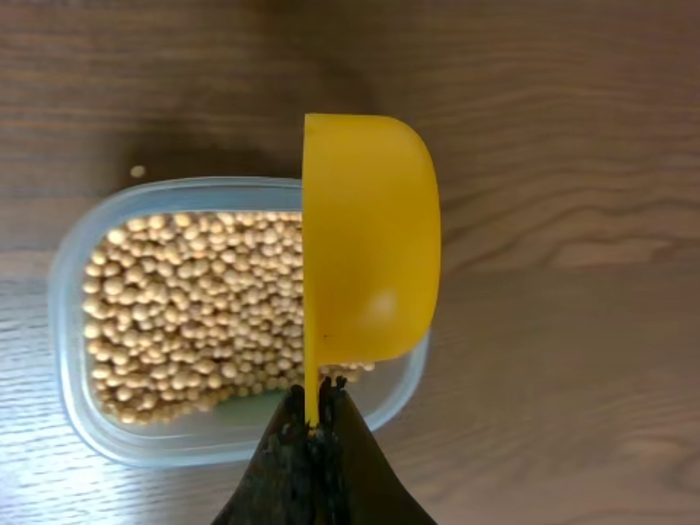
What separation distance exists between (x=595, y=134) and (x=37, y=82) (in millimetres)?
344

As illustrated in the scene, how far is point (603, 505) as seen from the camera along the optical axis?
1.479 ft

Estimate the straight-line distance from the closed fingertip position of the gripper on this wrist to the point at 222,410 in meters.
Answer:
0.139

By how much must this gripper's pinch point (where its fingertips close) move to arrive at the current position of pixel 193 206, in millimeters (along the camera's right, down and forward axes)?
(-51, -56, 86)

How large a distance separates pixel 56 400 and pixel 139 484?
0.072 metres

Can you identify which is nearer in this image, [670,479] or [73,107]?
[73,107]

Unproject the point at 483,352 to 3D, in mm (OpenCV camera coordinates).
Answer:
(94, 64, 349)

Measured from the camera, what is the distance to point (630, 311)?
1.326 feet

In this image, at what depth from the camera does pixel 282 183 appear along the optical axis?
0.192 meters

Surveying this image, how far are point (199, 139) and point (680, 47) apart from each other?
0.347m

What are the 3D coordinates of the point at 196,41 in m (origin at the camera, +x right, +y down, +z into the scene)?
(-0.076, -0.109, 0.225)

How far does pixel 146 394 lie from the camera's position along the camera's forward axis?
197 millimetres

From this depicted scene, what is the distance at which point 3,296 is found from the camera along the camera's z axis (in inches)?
8.38

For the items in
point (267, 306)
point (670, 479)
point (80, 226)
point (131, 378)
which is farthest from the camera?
point (670, 479)

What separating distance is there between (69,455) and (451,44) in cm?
31.8

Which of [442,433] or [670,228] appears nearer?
[442,433]

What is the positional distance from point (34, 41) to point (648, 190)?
0.411m

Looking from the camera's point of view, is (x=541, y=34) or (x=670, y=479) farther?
(x=670, y=479)

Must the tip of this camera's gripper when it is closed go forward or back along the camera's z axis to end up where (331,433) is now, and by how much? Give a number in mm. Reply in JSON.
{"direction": "back", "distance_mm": 19}

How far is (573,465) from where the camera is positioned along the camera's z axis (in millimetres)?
421

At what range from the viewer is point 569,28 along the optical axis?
1.037 feet

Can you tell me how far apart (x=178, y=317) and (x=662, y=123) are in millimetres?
370

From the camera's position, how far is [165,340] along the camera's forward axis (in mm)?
199

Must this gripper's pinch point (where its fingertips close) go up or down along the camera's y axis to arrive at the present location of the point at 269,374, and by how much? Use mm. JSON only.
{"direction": "down", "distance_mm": 22}

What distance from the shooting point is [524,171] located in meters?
0.327

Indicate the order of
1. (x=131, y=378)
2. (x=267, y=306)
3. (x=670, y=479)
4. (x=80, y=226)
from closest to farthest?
(x=80, y=226) < (x=131, y=378) < (x=267, y=306) < (x=670, y=479)

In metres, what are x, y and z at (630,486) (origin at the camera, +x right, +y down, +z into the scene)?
(0.256, 0.206, 0.462)
